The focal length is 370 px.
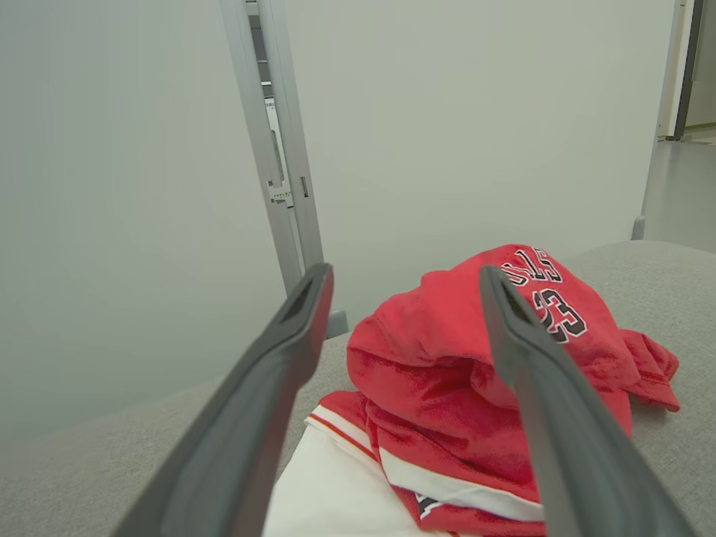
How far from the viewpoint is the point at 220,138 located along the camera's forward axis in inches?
21.63

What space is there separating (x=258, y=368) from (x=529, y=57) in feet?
2.721

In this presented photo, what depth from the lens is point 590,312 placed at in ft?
0.681

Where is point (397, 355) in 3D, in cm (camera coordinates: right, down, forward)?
(2.4, 5.2, 22.0)

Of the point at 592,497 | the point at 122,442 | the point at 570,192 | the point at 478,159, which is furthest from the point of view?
the point at 570,192

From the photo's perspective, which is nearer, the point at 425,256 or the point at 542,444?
the point at 542,444

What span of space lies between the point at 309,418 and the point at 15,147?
51.0cm

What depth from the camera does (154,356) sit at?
625mm

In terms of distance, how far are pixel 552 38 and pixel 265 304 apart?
0.768 meters

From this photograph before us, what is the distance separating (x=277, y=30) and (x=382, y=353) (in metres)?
0.519

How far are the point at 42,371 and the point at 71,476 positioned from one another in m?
0.389

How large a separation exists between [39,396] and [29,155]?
14.13 inches

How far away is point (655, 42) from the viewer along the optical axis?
77.7 centimetres

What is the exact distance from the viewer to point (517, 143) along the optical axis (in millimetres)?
736

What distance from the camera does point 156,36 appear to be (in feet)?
1.580

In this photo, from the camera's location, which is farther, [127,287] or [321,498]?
[127,287]

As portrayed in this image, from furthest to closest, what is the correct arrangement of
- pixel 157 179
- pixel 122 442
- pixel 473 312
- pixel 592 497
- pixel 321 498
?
1. pixel 157 179
2. pixel 122 442
3. pixel 321 498
4. pixel 473 312
5. pixel 592 497

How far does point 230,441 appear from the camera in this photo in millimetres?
62

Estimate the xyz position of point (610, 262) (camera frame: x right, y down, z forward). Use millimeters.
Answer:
(381, -8, 510)

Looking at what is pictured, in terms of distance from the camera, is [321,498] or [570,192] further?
[570,192]

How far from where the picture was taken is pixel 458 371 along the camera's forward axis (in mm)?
213

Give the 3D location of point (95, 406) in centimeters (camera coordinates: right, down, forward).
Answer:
(-42.0, 22.2, 61.7)

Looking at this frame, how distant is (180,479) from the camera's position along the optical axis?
0.056 meters
